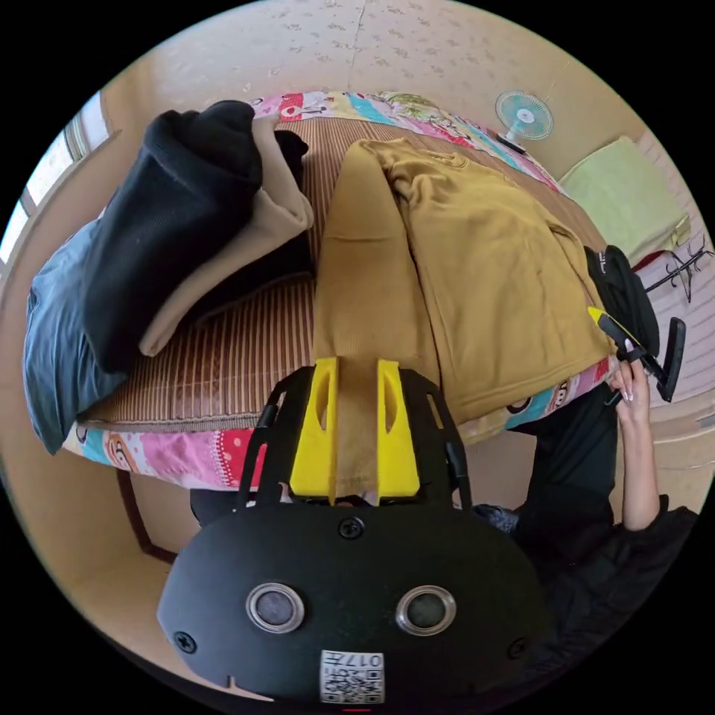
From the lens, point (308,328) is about 22.3 cm away.
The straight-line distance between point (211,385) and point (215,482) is 11.7 cm.
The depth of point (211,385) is 21.1 cm.
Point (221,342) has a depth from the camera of 22.4 cm.
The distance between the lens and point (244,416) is 20.2 cm.
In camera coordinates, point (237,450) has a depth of 19.3 cm.
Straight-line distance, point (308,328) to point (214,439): 16.5 cm.
